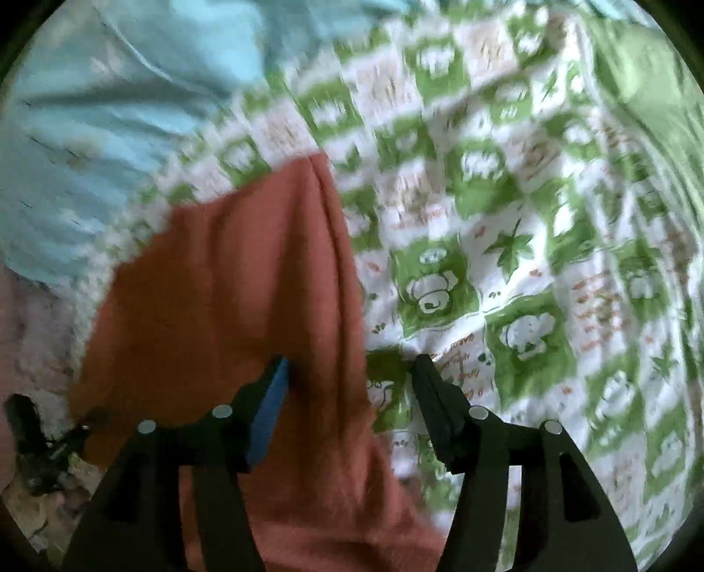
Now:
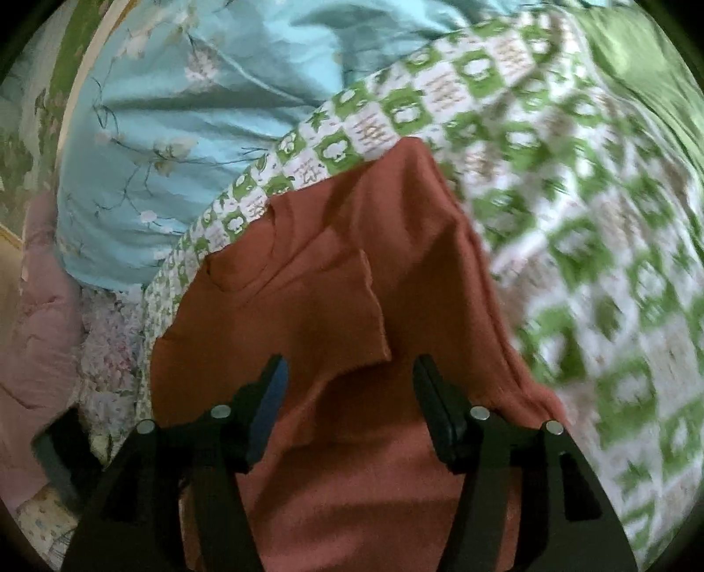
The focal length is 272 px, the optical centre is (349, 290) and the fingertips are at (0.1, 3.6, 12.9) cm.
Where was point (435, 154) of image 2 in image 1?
[354, 174]
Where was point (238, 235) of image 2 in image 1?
[146, 246]
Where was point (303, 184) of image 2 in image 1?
[205, 196]
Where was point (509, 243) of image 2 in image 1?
[431, 326]
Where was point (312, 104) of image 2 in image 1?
[223, 96]
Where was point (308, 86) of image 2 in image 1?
[218, 75]
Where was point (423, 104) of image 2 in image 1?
[352, 102]
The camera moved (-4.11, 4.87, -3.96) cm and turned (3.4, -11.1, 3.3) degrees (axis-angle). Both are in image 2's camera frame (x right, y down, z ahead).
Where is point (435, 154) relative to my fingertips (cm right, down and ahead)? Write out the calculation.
Match in image 1: (354, 174)
Lens distortion: too large to triangulate
Estimated depth ≈ 20.2 cm
Right of the camera ≈ 7.3 cm
Down from the camera ≈ -11.5 cm
Offset = (right, down, depth) - fingertips = (7.3, -11.5, 20.2) - (0.1, 3.6, 12.9) = (7.2, -15.1, 7.3) cm
Would closing now pinch that exact spot? no
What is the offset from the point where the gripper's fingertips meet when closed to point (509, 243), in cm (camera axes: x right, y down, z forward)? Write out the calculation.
Match in image 1: (431, 326)
Lens distortion: too large to triangulate
Estimated depth ≈ 14.9 cm
Right of the camera ≈ 10.2 cm
Down from the camera ≈ -2.9 cm
Offset = (right, down, depth) - fingertips = (10.2, -2.9, 14.9) - (0.1, 3.6, 12.9) = (10.1, -6.5, 2.0) cm
Would closing now pinch that exact spot? no
